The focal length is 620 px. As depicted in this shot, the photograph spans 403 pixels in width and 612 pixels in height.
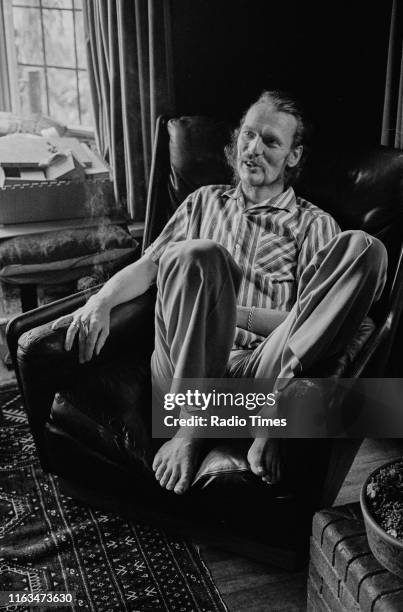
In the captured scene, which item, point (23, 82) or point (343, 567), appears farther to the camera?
point (23, 82)

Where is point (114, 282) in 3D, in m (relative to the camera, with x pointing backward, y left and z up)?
(-1.67, 0.23, 0.06)

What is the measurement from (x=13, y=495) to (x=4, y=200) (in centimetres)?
97

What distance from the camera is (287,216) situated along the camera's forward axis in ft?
5.50

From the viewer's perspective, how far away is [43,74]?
8.68 ft

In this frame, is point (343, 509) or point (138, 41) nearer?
point (343, 509)

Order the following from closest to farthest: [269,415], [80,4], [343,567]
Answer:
[343,567]
[269,415]
[80,4]

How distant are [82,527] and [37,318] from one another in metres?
0.55

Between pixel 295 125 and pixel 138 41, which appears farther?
pixel 138 41

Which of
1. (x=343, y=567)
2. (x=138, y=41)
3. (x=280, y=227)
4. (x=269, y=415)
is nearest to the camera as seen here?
(x=343, y=567)

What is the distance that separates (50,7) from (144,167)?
0.89 metres

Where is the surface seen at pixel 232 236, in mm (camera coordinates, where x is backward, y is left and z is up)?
(-1692, -84, 188)

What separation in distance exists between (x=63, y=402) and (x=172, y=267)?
43cm

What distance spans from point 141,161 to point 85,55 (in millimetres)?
603

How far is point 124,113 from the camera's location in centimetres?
213

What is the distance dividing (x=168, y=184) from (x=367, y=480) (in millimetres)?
1162

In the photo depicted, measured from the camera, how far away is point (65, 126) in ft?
8.48

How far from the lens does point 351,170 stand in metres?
1.73

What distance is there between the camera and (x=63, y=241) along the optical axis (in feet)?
6.91

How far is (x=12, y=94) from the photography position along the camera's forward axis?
2652 millimetres

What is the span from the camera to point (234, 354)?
1552 mm

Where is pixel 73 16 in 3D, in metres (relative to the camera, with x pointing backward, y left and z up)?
(-2.54, 0.52, 1.18)

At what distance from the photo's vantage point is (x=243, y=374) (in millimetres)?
1508
